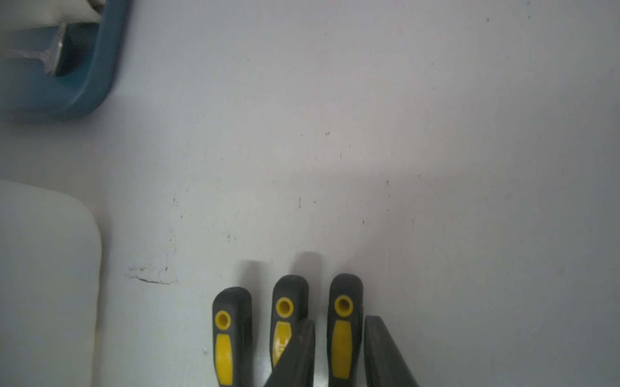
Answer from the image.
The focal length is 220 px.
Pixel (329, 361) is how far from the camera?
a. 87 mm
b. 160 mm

a.

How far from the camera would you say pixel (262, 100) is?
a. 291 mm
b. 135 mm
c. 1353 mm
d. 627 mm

b.

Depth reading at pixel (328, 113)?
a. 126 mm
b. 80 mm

a.

